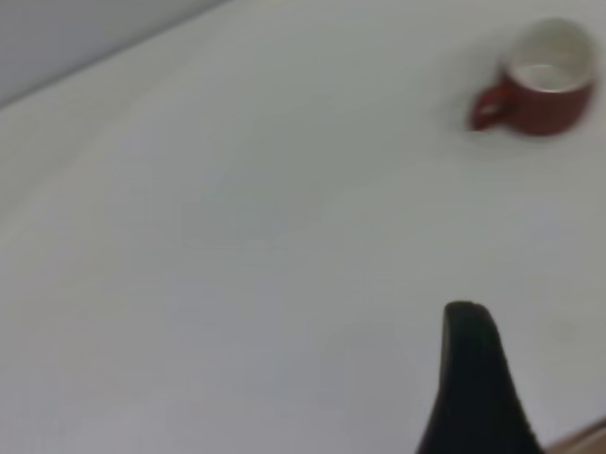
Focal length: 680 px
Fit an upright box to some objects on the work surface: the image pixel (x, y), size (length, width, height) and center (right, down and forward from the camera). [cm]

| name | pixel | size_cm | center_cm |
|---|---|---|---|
| red mug | [548, 82] | [10.4, 8.6, 7.6] | [22.0, -13.8, 63.8] |

